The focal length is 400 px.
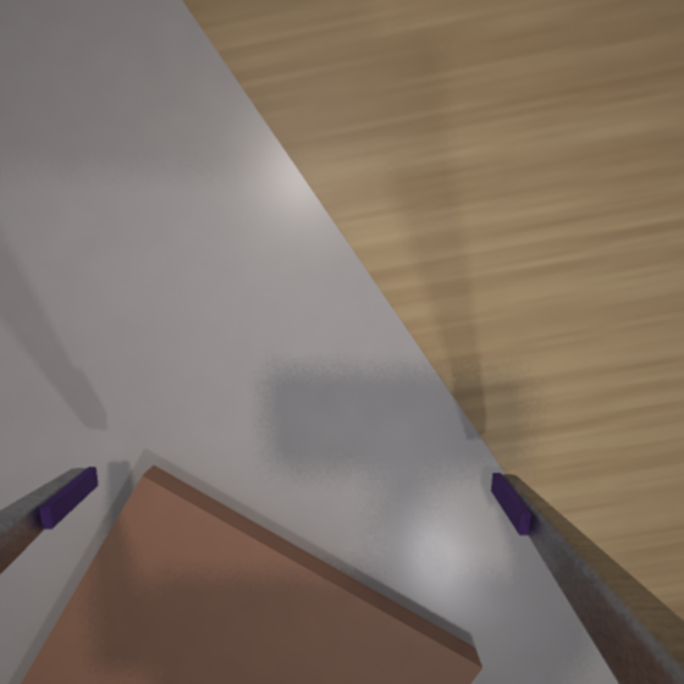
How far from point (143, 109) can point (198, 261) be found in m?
0.038

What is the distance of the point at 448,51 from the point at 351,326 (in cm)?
7.0

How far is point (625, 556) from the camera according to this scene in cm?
11.5

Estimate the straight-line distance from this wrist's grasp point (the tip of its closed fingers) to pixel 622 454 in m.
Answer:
0.090

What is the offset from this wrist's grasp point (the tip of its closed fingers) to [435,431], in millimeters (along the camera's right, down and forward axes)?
(37, -9, 10)

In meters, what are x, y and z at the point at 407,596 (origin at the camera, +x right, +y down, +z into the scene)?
(0.019, 0.074, 0.116)

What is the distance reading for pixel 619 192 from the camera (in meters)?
0.101

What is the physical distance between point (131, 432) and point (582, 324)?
0.408 ft

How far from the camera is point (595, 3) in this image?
0.095m

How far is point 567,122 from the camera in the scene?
99mm

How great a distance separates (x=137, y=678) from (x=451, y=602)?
0.300 feet

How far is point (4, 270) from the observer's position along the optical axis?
10.3 centimetres

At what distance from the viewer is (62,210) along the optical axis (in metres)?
0.101

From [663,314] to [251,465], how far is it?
0.117 meters

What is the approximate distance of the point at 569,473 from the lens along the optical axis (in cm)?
11.1

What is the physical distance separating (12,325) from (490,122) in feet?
0.436

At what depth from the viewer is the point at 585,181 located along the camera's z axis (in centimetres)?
10.0

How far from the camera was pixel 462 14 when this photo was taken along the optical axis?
0.095 m

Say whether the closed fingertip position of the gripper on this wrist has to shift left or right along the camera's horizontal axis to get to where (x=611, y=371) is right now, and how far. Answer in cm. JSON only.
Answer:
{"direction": "right", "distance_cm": 8.4}

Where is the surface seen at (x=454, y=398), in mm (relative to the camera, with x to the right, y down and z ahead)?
(31, 15, 109)

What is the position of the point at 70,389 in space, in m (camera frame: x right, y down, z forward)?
(-0.073, 0.013, 0.108)
